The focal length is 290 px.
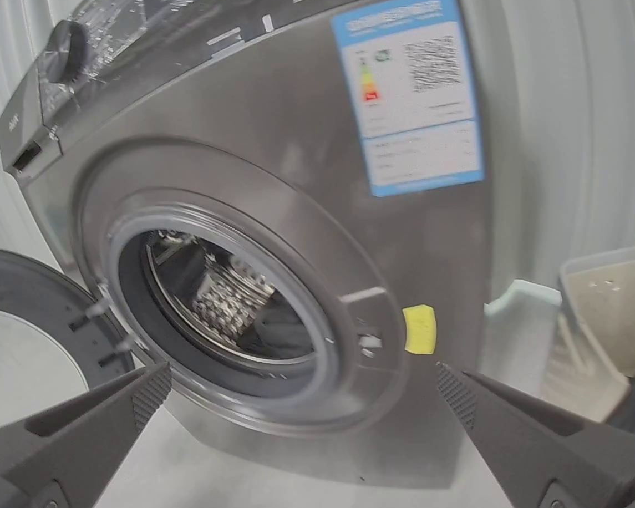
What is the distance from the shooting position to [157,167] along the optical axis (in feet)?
0.74

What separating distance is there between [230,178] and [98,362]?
0.39 metres

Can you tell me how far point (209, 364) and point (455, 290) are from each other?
1.318 feet

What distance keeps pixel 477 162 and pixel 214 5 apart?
18.4 cm

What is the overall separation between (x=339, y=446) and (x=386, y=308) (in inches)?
11.91

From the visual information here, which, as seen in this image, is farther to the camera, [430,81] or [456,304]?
[456,304]

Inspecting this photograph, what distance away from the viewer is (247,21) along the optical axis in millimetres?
135

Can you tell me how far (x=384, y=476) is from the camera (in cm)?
44.0

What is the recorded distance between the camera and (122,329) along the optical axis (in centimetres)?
40.9

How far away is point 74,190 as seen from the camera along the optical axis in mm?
263

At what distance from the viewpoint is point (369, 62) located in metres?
0.14

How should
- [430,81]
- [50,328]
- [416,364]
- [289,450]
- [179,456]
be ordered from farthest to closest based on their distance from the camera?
[179,456] > [289,450] > [50,328] > [416,364] > [430,81]

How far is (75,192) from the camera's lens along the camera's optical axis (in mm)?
264

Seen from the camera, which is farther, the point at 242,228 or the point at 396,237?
the point at 242,228

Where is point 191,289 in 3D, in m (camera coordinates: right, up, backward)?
(-0.283, -0.084, -0.618)

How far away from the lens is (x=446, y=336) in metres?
0.23

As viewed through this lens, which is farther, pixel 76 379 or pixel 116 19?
pixel 76 379

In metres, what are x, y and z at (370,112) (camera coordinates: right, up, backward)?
(0.032, 0.080, -0.153)

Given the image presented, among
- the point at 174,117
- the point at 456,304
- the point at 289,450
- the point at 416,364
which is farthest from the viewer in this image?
the point at 289,450

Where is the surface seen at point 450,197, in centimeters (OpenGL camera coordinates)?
(8.2, 3.4, -16.8)

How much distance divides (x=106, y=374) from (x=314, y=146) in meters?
0.47

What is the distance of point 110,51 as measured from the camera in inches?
6.07

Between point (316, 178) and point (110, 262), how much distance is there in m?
0.30
